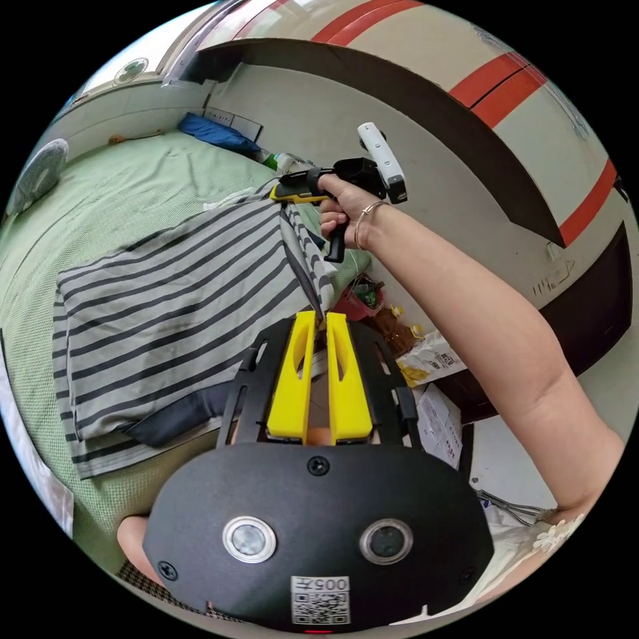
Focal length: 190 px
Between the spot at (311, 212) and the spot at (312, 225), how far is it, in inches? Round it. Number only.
3
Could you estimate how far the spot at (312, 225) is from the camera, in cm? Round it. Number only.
66
